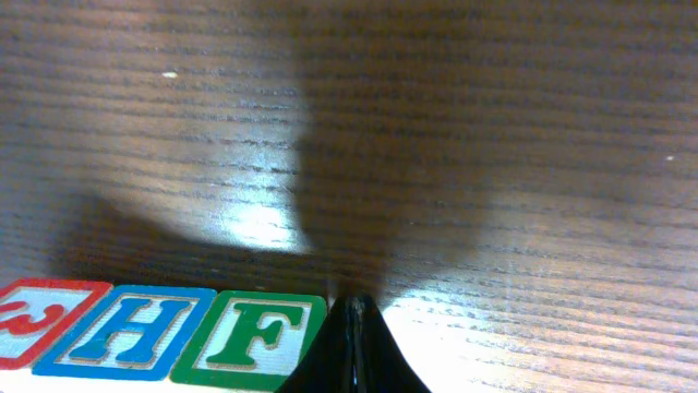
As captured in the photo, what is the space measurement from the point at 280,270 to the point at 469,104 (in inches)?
2.43

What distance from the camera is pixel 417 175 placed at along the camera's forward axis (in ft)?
0.260

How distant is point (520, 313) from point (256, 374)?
0.217ft

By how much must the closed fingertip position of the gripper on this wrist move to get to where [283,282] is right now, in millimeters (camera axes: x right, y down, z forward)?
(-17, -11, 1)

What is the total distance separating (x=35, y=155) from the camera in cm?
9.1

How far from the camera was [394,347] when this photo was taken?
70mm

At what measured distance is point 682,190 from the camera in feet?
0.240

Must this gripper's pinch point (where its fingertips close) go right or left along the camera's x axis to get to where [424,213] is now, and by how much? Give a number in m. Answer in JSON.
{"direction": "right", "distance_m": 0.019}

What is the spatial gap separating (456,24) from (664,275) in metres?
0.075

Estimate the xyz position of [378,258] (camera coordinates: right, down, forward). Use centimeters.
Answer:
(0.8, 1.6, 8.9)

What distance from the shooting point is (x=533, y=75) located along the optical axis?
68 millimetres

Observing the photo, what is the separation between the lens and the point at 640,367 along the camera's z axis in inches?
3.61

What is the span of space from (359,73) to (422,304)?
6.0cm

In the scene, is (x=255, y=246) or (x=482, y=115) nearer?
(x=482, y=115)

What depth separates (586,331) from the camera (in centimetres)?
9.0

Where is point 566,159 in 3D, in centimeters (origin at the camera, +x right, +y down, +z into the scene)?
(4.6, -0.7, 7.4)

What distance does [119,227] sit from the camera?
96 millimetres

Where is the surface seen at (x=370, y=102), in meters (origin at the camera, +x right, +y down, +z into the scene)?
(0.005, -0.020, 0.074)

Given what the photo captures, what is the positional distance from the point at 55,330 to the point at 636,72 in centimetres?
13.9

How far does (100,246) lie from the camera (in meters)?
0.100

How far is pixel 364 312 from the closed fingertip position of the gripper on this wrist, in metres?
0.012

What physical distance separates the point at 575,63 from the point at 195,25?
0.249 ft
